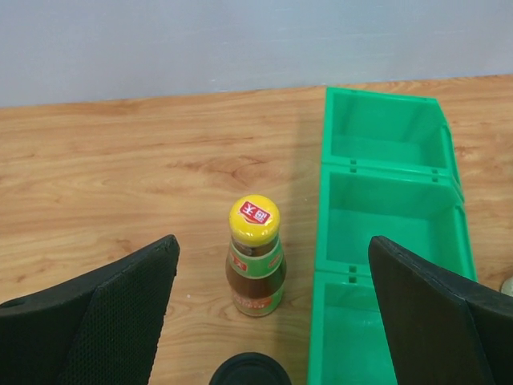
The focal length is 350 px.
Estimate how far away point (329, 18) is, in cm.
45.3
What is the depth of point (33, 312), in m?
0.063
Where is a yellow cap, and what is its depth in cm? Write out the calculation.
Location: (254, 212)
Edge pixels: (254, 195), (254, 246)
Size in the image = 246 - 195 = 51 px
True size ≈ 3.3 cm
Distance = focal length × true size / size in the image = 350 × 3.3 / 51 = 22.6 cm
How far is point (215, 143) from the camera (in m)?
0.483
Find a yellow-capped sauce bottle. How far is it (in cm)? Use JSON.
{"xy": [254, 264], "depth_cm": 24.5}
